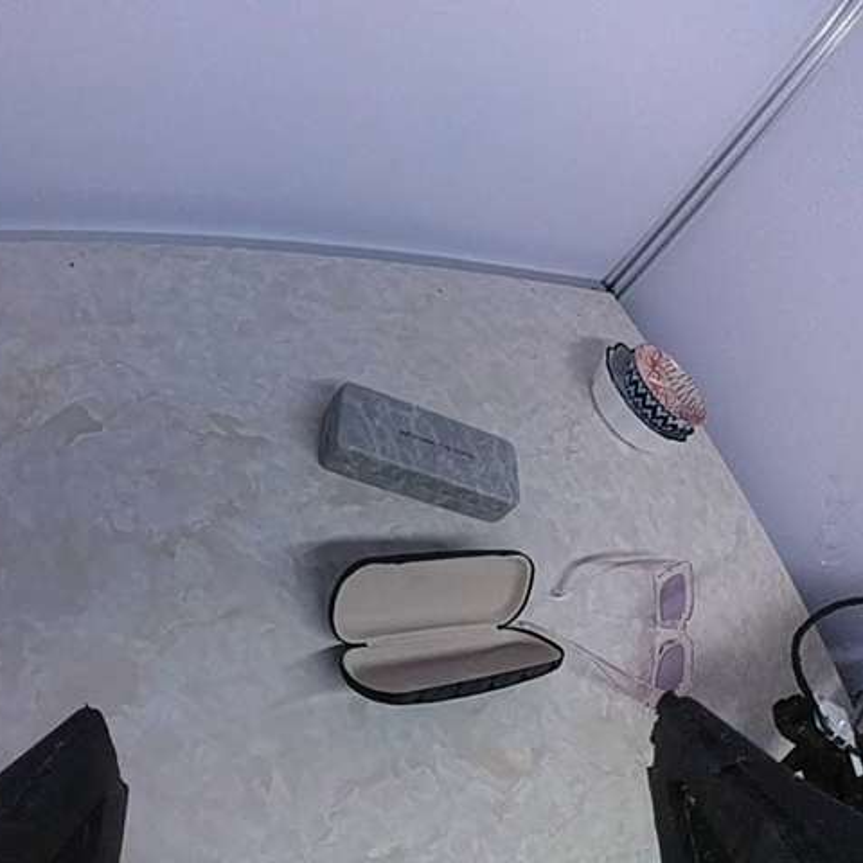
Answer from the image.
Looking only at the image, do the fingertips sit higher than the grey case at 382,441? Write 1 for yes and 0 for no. 0
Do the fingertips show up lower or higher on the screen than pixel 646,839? higher
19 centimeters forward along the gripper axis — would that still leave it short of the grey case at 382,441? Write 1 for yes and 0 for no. 1
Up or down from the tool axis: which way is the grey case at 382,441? down
